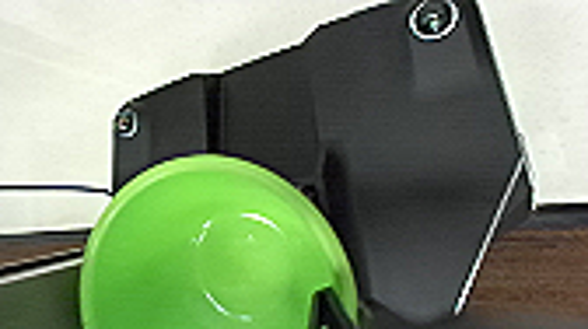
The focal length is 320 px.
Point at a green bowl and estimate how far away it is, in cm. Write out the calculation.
Position in the image: (211, 250)
Edges: (89, 241), (337, 241)
Apparent size = 337 - 89 = 248 px
Actual size ≈ 12.5 cm
Depth = focal length * actual size / apparent size = 320 * 12.5 / 248 = 16.1 cm
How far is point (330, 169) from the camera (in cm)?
41.1
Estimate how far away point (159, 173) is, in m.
0.16
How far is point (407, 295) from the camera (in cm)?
35.6
